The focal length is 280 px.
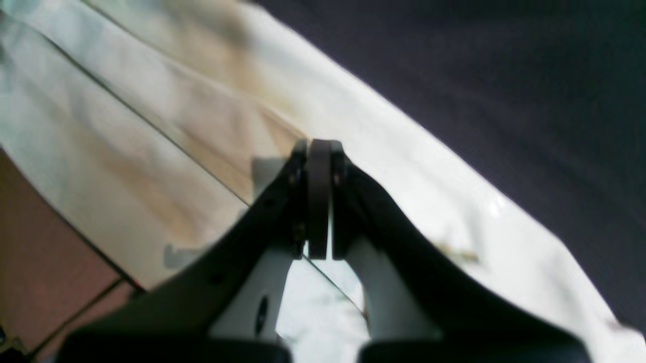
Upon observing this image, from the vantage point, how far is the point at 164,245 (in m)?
0.202

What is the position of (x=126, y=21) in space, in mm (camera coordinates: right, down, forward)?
(-135, -109, 186)

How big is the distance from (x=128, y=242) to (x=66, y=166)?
7.5 centimetres

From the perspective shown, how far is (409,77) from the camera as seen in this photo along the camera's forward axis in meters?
0.169

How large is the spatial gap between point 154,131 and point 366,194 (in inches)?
6.86

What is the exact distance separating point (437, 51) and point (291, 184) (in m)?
0.133

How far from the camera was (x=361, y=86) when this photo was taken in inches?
6.77

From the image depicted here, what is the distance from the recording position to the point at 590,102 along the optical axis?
0.521ft

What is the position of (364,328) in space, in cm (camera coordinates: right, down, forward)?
(2.8, 10.1, 18.9)

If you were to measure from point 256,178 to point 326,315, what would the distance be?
0.107 metres

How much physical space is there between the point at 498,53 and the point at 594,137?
0.246 ft

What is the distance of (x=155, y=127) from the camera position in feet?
0.632

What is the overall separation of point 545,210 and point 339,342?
159mm

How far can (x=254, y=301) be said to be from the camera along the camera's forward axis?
6.3 centimetres

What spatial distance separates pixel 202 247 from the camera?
20.0 centimetres

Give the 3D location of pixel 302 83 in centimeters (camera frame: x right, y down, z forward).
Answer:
(-1.4, -6.2, 17.6)

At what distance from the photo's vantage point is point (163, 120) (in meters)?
0.191

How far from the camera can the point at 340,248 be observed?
0.099 m
